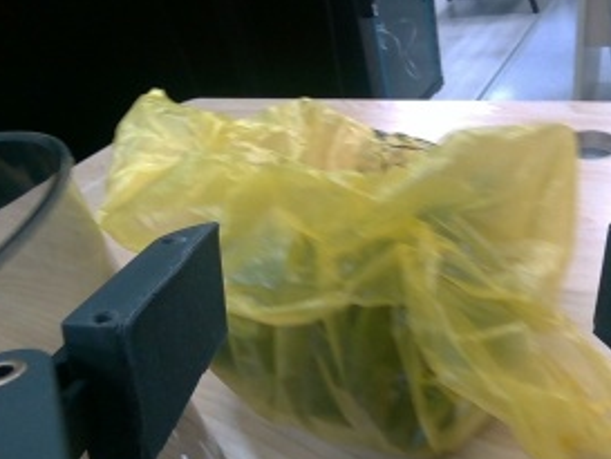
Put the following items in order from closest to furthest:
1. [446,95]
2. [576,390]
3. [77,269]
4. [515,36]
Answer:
[77,269] → [576,390] → [446,95] → [515,36]

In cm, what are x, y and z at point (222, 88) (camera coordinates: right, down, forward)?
(-22.9, -39.9, 140.9)

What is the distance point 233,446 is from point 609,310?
202mm

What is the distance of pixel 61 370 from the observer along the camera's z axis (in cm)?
7.0

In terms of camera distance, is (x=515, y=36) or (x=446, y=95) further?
(x=515, y=36)

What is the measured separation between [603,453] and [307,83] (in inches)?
56.90

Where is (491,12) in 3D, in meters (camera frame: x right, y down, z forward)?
(1.195, -1.403, 2.971)

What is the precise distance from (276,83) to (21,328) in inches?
58.66

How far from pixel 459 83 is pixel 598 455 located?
2204 mm

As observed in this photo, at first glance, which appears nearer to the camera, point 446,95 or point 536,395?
point 536,395

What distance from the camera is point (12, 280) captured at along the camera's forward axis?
13.2 cm

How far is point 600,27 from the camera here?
4.278 ft

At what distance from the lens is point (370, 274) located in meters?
0.159

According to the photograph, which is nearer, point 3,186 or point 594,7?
point 3,186

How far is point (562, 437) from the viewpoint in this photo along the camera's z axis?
164 mm

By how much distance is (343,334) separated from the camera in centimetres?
17.7

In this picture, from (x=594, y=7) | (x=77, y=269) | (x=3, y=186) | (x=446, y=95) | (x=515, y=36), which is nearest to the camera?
(x=77, y=269)

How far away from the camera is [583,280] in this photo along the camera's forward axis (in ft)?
0.851

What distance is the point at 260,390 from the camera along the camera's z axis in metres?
0.203

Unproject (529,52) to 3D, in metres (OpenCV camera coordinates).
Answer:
(1.106, -0.877, 2.262)

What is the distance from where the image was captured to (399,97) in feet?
6.303

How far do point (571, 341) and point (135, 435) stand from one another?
5.97 inches
